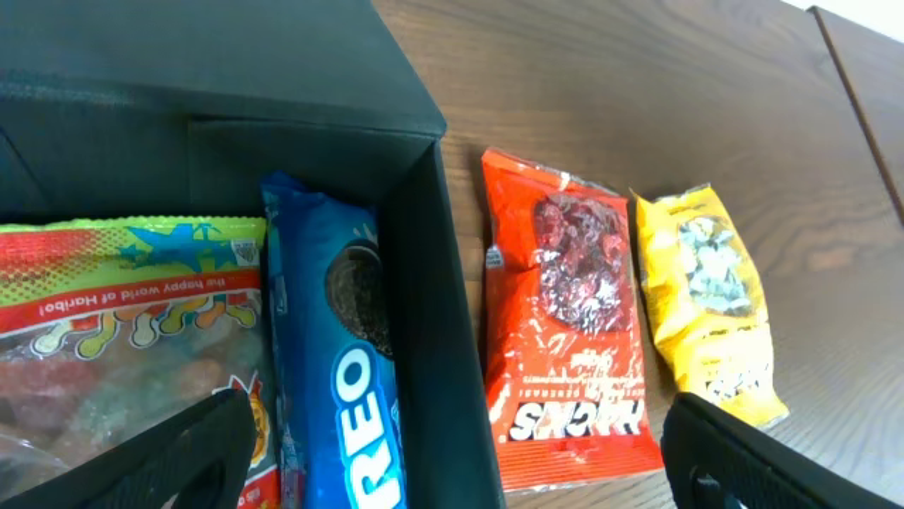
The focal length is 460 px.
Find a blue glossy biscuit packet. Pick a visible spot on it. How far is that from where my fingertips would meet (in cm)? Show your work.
Where the fingertips would meet: pixel (450, 417), depth ~ 9.5 cm
Blue glossy biscuit packet: pixel (328, 311), depth ~ 16.1 cm
Ahead = object depth - fingertip depth = 16.1 - 9.5 = 6.6 cm
Right of the fingertips ~ -4.4 cm
Down from the fingertips ~ -1.4 cm
Total distance = sqrt(ahead**2 + right**2 + down**2) = sqrt(6.6**2 + (-4.4)**2 + (-1.4)**2) = 8.1 cm
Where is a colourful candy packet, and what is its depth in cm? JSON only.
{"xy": [708, 316], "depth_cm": 28.6}
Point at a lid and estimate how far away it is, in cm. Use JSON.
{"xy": [302, 57], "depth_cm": 15.6}
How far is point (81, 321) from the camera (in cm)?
14.3
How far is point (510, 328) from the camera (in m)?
0.22
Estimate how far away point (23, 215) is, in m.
0.15
